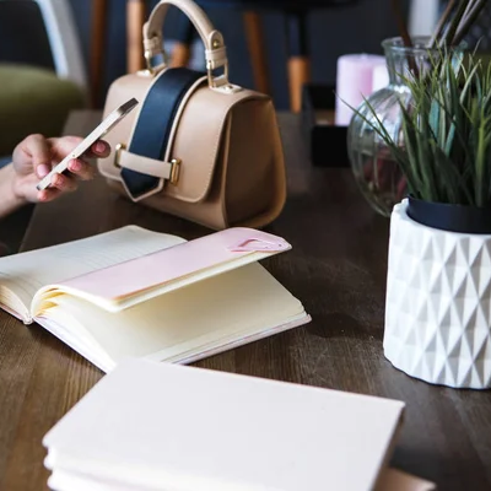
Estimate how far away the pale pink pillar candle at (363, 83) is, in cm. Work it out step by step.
Edges: (347, 54), (347, 126)
Actual size ~ 10.9 cm
Size in the image = 126 - 54 = 72 px
Focal length ~ 960 px
Distance = focal length * actual size / size in the image = 960 * 10.9 / 72 = 145.3 cm
